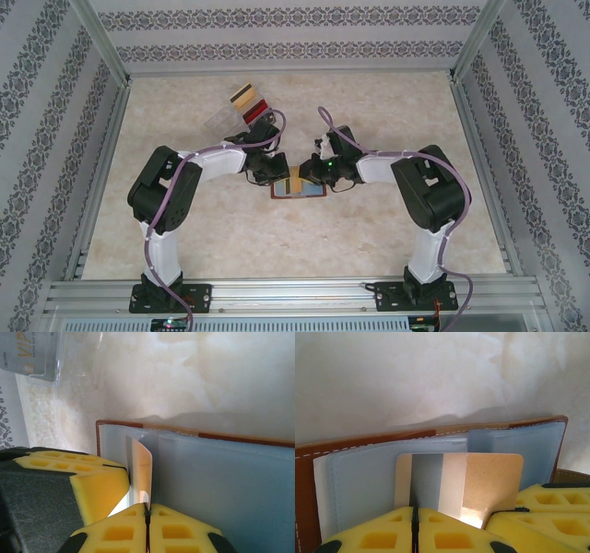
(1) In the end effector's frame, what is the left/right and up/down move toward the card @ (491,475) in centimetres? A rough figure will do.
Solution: 3 centimetres to the right, 2 centimetres up
